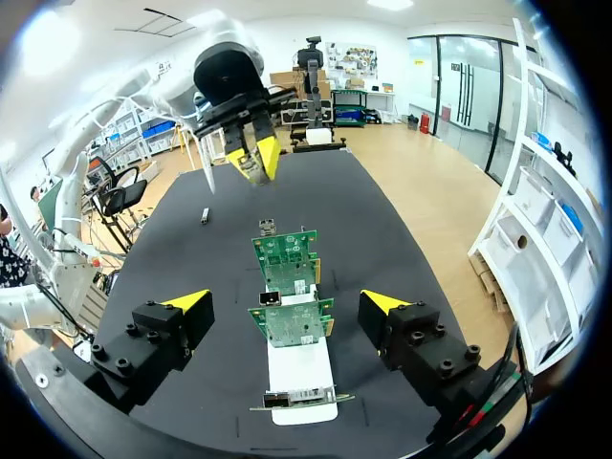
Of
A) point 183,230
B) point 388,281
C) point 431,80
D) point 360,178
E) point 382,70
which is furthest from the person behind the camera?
point 382,70

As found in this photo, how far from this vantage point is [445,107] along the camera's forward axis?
2.557 m

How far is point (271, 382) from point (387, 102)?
15.658 feet

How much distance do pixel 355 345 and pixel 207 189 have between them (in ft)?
1.865

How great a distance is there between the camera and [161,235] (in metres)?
0.439

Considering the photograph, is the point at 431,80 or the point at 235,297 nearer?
the point at 235,297

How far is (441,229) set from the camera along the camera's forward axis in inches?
51.50

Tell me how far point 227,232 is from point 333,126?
3328 millimetres

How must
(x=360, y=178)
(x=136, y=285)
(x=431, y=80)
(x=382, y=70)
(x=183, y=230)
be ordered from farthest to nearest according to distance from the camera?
(x=382, y=70) > (x=431, y=80) > (x=360, y=178) > (x=183, y=230) > (x=136, y=285)

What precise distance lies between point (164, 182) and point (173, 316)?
307.1 centimetres

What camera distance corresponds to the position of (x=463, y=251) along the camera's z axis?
3.625 ft

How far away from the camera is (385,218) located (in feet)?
1.363

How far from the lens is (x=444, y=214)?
4.661 ft

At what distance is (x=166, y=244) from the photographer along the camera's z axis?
1.360 feet

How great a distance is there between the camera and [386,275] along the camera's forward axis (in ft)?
1.013

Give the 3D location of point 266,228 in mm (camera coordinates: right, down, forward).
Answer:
(-26, 5, 198)

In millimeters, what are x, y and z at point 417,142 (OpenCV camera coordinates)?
(2065, -1324, 2702)

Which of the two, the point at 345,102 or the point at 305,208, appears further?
the point at 345,102

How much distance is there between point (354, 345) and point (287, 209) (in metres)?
0.324

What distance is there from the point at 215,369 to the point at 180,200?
504 mm

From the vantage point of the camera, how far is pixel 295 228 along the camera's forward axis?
16.51 inches

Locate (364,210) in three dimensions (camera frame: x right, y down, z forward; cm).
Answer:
(16.4, -2.7, 44.1)

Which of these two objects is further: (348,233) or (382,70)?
(382,70)
